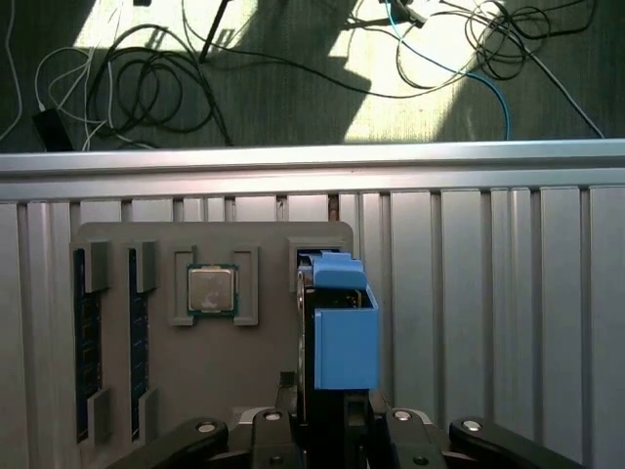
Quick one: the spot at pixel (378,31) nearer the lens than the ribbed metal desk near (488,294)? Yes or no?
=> No
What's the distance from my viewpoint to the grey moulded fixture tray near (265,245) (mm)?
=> It's about 288mm away.
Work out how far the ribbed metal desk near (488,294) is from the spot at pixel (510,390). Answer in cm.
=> Approximately 7.9cm.
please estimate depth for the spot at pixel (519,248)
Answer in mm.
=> Roughly 303mm.
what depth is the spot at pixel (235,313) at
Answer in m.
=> The camera is 0.281m from the spot at pixel (235,313).
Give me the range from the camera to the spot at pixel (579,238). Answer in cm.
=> The depth is 30.3cm.
